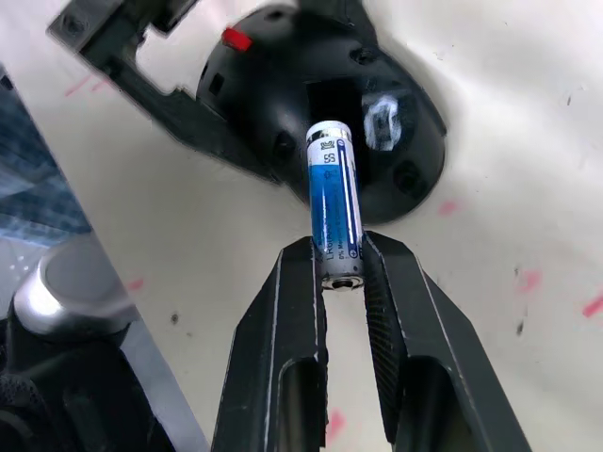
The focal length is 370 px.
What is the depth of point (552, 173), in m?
0.128
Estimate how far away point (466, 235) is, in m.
0.133
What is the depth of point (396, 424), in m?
0.065
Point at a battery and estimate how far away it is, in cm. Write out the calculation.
Location: (334, 200)
Endpoints: (310, 206), (358, 203)
Apparent span = √((358 − 310)² + (206 − 203)²) = 48 px
Physical span ≈ 1.3 cm
Distance = focal length × physical span / apparent span = 370 × 1.3 / 48 = 10.0 cm
